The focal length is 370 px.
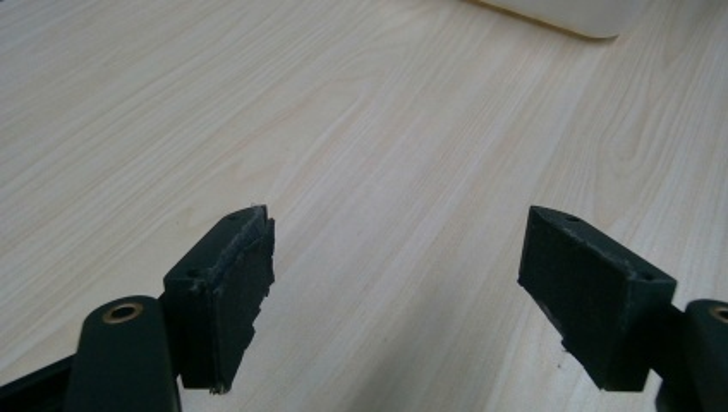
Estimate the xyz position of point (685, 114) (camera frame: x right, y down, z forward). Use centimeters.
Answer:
(19.9, -5.7, 22.8)

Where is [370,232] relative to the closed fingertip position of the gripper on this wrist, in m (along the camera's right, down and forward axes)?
(-0.007, 0.006, 0.079)

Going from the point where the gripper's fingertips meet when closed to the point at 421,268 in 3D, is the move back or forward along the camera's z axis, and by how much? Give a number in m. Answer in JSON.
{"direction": "forward", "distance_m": 0.066}

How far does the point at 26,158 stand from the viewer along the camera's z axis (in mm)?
231

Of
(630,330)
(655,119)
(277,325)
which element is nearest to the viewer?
(630,330)

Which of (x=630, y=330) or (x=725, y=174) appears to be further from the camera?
(x=725, y=174)

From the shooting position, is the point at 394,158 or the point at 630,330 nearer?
the point at 630,330

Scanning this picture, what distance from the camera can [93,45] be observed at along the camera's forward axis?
298 mm

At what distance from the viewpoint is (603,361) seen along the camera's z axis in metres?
0.07

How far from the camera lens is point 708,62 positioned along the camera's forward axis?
0.25 meters

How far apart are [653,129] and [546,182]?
8.3 cm

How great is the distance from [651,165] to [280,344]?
0.22 meters

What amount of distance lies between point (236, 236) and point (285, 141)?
15.7 cm

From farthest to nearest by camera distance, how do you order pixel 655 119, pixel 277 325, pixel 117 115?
1. pixel 117 115
2. pixel 655 119
3. pixel 277 325

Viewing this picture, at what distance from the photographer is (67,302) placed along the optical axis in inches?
7.01

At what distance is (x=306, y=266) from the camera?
0.18 metres

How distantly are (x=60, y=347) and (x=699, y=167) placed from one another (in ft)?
1.10

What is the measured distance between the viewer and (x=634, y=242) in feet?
0.60

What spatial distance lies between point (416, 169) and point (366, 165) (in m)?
0.03

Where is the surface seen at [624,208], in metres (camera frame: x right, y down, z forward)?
(0.136, 0.001, 0.193)

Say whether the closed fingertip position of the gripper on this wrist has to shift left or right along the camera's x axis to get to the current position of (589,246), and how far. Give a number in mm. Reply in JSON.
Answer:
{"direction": "right", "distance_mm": 38}

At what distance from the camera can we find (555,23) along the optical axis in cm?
27.2

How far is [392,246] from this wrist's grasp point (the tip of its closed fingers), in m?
0.07

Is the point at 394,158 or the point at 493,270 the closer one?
the point at 493,270

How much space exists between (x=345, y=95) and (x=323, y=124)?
0.101 ft

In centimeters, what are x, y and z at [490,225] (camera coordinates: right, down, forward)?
(6.5, 1.0, 19.1)

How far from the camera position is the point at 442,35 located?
0.29m
